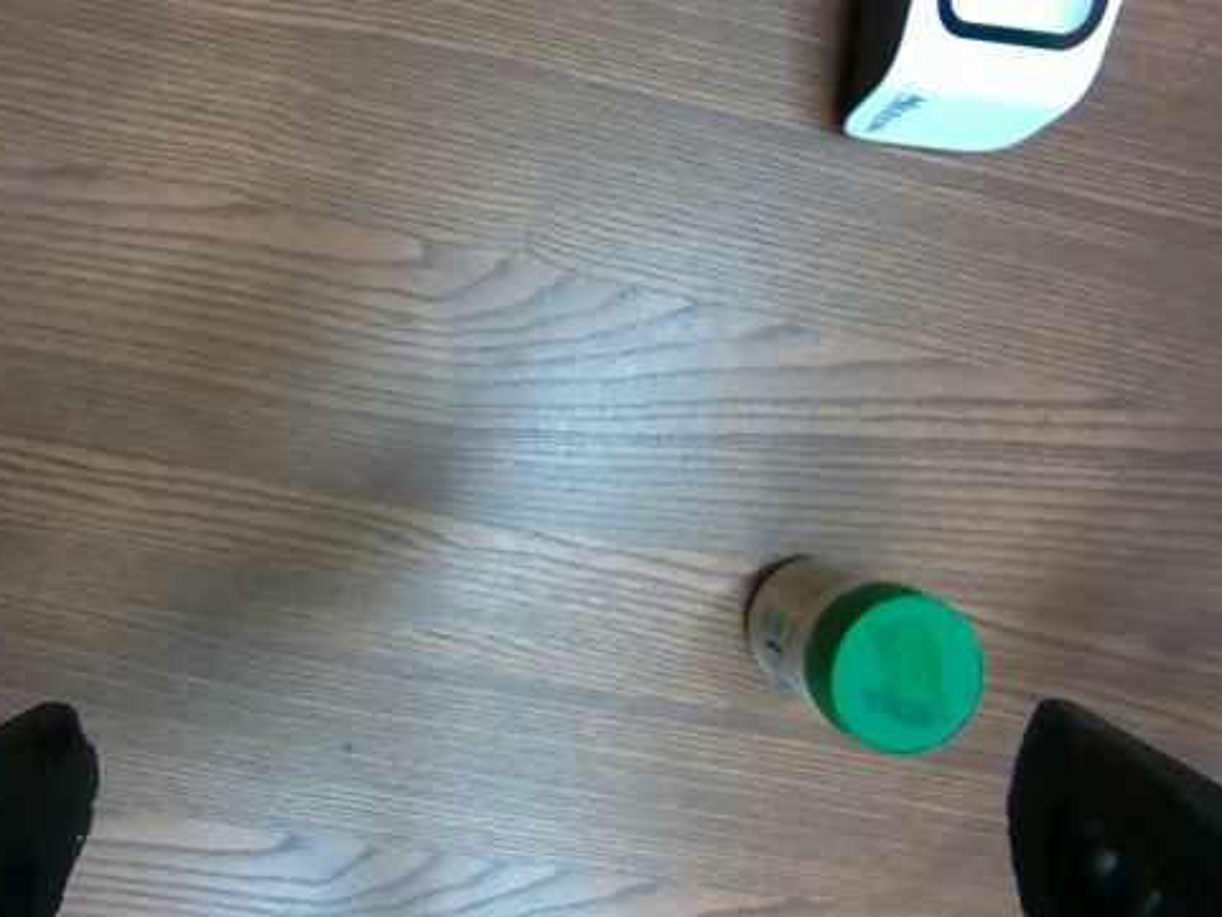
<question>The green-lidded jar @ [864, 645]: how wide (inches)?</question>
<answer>Roughly 2.4 in.</answer>
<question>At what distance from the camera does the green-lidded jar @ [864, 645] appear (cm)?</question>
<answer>Looks like 32.4 cm.</answer>
